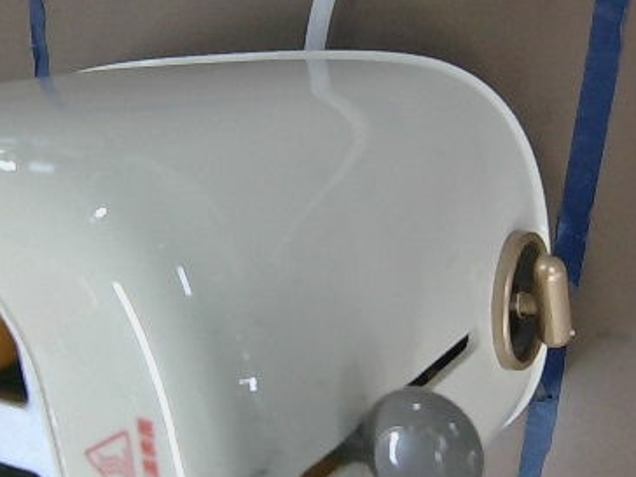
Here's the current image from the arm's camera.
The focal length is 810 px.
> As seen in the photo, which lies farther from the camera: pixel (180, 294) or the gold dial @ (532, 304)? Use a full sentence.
When pixel (180, 294) and the gold dial @ (532, 304) are compared by camera distance, the farther is the gold dial @ (532, 304).
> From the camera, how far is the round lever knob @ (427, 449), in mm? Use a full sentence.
From the lens, the round lever knob @ (427, 449) is about 151 millimetres away.
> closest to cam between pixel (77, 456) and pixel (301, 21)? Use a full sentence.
Comparing how far pixel (77, 456) and pixel (301, 21) are from the camera, the nearer is pixel (77, 456).
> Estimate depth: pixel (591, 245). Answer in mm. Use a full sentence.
Relative to the camera, pixel (591, 245) sits at a depth of 254 millimetres.
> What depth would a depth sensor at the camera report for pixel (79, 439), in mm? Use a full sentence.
In this image, the depth of pixel (79, 439) is roughly 152 millimetres.
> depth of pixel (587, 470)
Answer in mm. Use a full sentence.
The distance from the camera to pixel (587, 470) is 275 millimetres.
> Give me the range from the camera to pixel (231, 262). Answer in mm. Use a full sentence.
Measured from the camera, pixel (231, 262) is 144 millimetres away.
